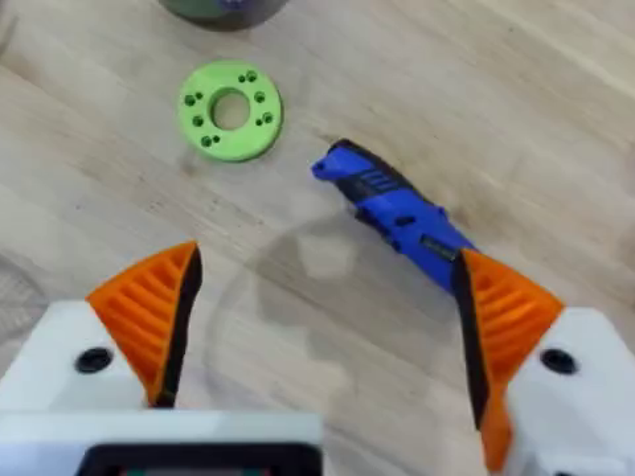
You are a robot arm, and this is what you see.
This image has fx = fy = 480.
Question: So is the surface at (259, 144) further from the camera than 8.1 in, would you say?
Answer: Yes.

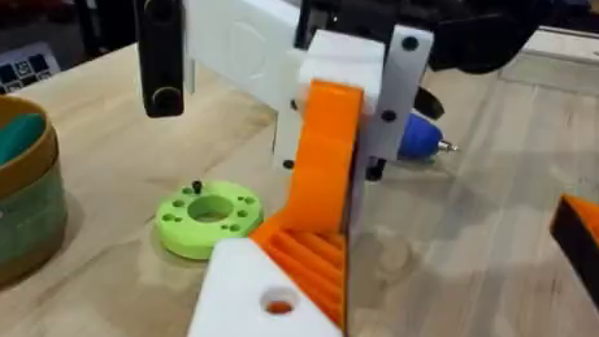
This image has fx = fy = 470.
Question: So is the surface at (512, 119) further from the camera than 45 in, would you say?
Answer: No.

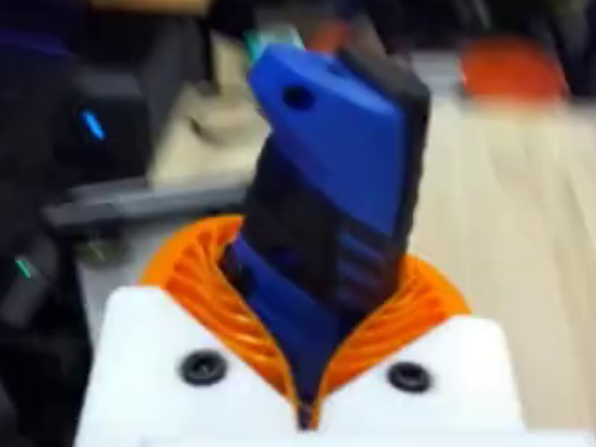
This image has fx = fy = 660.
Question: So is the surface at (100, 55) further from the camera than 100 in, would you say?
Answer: No.

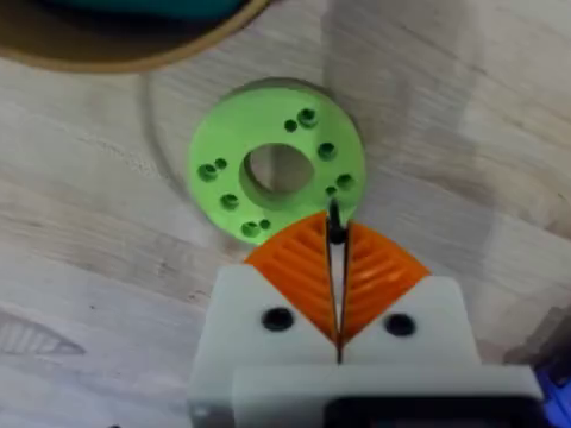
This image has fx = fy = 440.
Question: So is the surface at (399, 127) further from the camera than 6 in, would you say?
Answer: Yes.

